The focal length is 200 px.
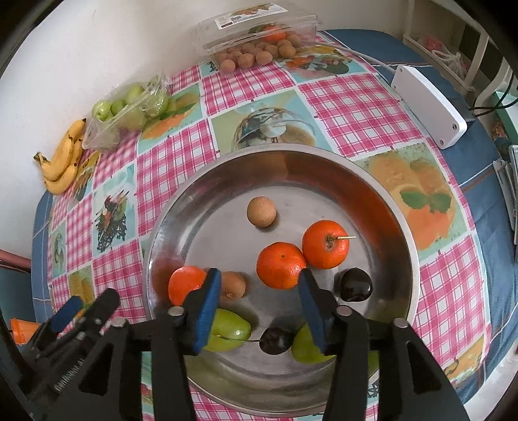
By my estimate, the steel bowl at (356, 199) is 152 mm from the camera.
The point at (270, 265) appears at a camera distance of 143 mm.
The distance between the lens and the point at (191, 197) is 178 mm.
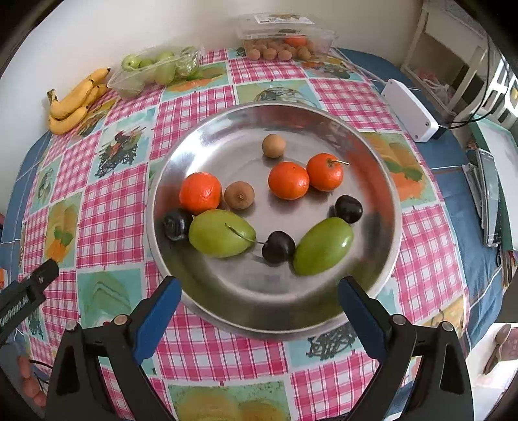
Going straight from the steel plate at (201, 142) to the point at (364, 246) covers 200 mm.
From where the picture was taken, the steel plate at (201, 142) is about 199 mm away.
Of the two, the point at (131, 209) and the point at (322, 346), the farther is the point at (131, 209).
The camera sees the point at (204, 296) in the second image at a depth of 148 mm.
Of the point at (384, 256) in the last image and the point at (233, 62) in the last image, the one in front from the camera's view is the point at (384, 256) in the last image.
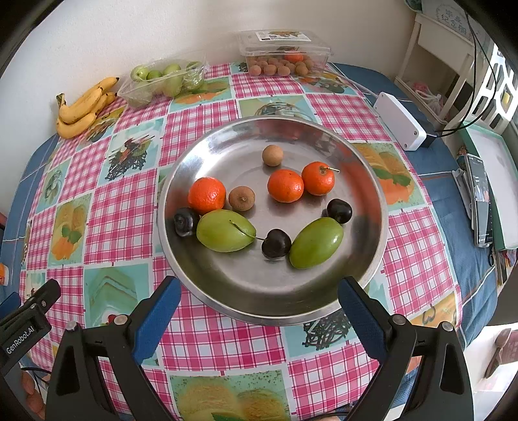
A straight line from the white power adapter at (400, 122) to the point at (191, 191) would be 345 mm long.
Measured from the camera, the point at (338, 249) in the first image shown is 133 mm away.
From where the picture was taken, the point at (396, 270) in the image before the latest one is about 165 mm away.
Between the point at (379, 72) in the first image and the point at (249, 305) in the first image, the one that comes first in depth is the point at (249, 305) in the first image.
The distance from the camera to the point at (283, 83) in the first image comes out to 219 mm.
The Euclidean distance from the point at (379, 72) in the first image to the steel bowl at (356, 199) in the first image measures 236 mm.
